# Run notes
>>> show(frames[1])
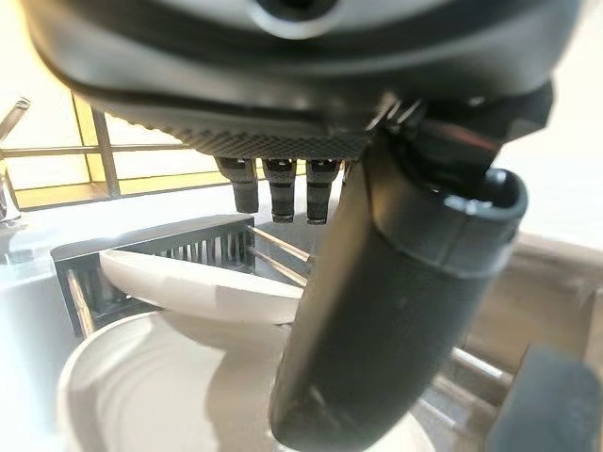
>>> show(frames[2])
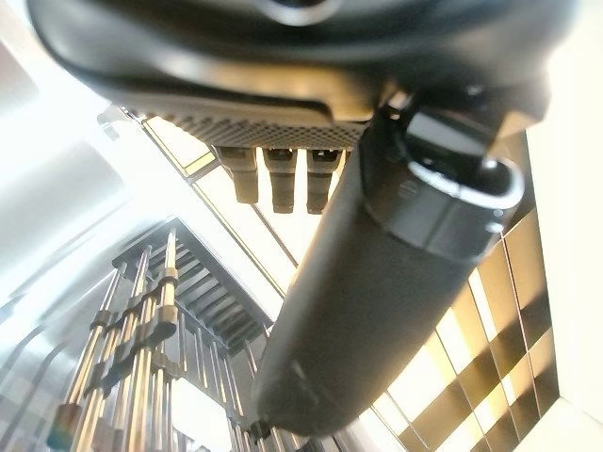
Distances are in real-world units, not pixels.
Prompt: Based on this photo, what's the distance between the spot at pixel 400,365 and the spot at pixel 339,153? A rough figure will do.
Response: 8 centimeters.

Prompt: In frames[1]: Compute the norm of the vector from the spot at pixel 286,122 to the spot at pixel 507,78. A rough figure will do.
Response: 4 centimeters.

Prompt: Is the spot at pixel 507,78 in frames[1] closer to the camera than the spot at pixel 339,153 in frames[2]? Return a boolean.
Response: True

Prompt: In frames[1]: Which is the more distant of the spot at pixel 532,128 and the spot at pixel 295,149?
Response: The spot at pixel 295,149.

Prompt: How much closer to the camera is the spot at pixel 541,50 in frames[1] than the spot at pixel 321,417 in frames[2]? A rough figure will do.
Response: 3 centimeters.

